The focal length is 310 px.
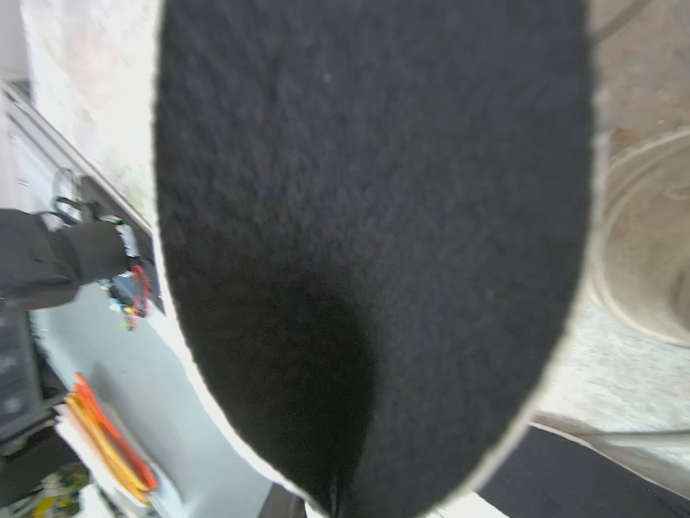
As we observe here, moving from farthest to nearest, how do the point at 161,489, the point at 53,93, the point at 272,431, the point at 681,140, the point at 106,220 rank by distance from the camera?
the point at 161,489 → the point at 53,93 → the point at 106,220 → the point at 681,140 → the point at 272,431

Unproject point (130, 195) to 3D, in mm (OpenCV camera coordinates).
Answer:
(-257, -70, 356)

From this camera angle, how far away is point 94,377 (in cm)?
55.2

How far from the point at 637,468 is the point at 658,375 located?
56 mm

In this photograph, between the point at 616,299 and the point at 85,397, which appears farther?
the point at 85,397

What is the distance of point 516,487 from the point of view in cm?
20.7

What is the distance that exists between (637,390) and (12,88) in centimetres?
77.4

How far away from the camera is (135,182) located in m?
0.345

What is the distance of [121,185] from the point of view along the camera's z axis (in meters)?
0.360

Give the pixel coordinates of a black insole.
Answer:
[372, 195]

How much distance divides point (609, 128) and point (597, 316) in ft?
0.286

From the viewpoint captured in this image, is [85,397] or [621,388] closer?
[621,388]

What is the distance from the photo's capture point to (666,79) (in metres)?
0.138

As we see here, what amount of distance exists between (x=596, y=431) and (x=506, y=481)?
6.7cm

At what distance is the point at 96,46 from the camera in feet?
1.047

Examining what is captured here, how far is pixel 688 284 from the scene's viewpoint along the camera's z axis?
149 mm

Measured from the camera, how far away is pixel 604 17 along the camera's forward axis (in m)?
0.142

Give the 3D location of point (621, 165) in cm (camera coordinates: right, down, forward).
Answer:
(12.8, -4.0, 15.0)
